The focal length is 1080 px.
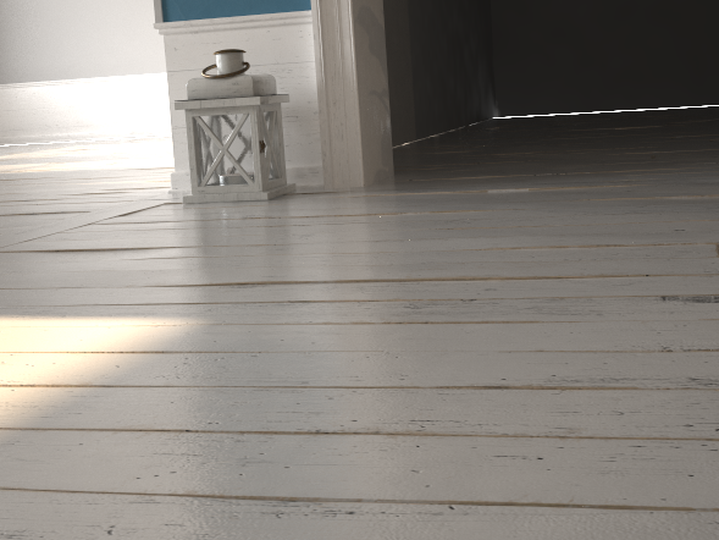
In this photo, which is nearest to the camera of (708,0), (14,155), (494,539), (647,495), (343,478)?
(494,539)

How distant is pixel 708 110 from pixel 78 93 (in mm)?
5920

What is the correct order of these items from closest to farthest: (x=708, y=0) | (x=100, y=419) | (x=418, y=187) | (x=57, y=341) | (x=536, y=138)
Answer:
(x=100, y=419), (x=57, y=341), (x=418, y=187), (x=536, y=138), (x=708, y=0)

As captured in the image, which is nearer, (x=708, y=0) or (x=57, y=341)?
(x=57, y=341)

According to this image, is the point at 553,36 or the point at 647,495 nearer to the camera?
the point at 647,495

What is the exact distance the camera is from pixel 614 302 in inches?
60.5

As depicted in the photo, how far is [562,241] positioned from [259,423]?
115 centimetres

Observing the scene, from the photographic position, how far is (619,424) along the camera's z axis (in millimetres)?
1009

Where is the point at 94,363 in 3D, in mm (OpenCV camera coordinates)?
(-338, 118, 1403)

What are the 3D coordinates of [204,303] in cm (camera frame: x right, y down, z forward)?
(-25, 5, 176)

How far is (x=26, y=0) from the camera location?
10.5 m

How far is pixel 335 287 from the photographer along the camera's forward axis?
1.81 meters

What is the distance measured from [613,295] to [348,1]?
85.2 inches

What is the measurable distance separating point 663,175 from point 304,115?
3.93ft

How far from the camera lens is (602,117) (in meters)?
7.86

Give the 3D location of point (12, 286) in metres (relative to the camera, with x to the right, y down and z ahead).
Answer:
(-0.65, 0.03, 2.05)

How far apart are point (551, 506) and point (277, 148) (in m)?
2.80

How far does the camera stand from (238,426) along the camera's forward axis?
1.09 m

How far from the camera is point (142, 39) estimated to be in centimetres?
1020

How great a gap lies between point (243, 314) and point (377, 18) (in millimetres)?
2391

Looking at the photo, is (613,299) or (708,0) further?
(708,0)

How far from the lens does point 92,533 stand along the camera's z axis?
2.80 feet

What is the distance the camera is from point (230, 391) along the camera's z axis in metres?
1.22
